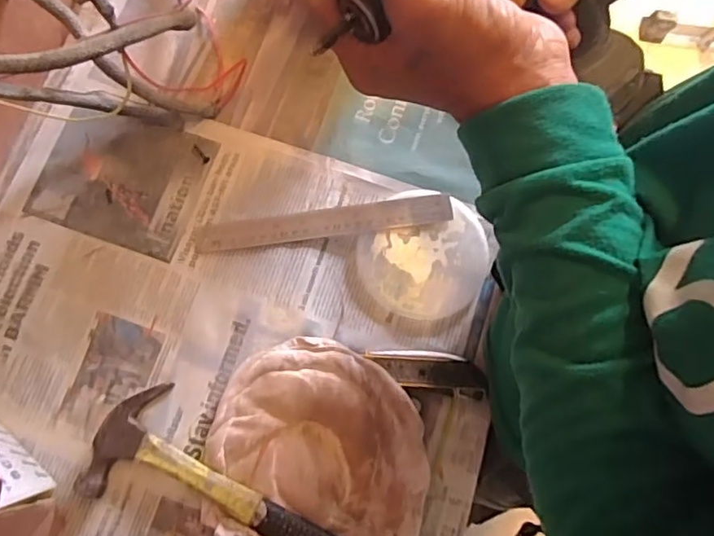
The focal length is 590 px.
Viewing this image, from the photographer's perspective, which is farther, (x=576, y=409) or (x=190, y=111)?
(x=190, y=111)

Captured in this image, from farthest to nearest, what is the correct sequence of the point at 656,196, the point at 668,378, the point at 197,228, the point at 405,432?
the point at 197,228, the point at 405,432, the point at 656,196, the point at 668,378

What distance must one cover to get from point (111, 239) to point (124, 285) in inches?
1.81

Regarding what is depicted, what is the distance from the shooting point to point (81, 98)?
0.521m

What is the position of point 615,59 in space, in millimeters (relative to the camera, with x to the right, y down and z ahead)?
(162, -132, 375)

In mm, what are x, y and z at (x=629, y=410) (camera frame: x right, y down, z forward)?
(109, 57, 250)

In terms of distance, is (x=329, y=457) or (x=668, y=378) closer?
(x=668, y=378)

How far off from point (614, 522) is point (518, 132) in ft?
0.544

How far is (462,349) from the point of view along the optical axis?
54.1 cm

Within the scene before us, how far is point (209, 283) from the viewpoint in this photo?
54.1cm

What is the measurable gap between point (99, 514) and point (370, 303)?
28.9 cm

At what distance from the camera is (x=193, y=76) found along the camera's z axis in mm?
589

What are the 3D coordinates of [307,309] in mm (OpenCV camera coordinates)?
(-47, 36, 539)

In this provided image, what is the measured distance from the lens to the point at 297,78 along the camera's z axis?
0.594m

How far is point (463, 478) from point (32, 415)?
14.70 inches

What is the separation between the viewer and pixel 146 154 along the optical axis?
561mm

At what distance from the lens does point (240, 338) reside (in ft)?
1.745

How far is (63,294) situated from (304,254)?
222mm

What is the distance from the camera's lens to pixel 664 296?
245mm

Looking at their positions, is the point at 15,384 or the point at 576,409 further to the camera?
the point at 15,384

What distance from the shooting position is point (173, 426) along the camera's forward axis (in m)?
0.514

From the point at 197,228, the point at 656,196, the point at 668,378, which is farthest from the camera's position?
the point at 197,228

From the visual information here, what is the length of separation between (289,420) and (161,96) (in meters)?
0.315
